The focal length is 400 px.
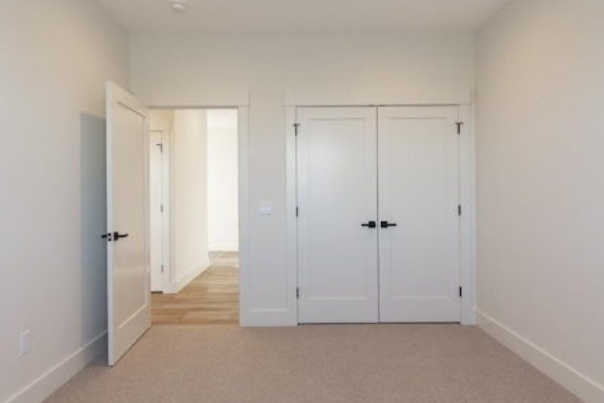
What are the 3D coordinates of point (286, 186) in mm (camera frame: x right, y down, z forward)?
(-151, -144, 3691)

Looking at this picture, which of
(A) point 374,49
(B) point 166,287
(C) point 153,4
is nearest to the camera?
(C) point 153,4

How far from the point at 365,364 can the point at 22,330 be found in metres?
2.13

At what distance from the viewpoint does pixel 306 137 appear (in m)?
3.72

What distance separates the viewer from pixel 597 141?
87.0 inches

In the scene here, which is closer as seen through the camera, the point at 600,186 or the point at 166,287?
the point at 600,186

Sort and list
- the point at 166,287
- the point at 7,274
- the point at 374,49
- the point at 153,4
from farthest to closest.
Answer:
the point at 166,287 > the point at 374,49 > the point at 153,4 > the point at 7,274

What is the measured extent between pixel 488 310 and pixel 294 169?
210 centimetres

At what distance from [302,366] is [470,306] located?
181 centimetres

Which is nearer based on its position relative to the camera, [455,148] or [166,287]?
[455,148]

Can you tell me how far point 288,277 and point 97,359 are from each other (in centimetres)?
165

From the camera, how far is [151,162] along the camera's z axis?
497 cm

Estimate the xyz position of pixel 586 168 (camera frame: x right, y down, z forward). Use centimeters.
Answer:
(161, -19, 229)

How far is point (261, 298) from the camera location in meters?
3.71

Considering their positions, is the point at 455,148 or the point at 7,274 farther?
the point at 455,148

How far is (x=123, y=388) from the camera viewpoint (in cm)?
250

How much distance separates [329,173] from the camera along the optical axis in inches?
147

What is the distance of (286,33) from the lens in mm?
3656

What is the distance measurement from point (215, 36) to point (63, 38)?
4.58 feet

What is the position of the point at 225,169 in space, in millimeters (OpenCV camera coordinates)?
(-1705, -709, 8764)

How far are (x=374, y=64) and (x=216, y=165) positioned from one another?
227 inches

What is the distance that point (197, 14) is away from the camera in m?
3.20

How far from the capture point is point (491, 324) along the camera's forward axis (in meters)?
3.44
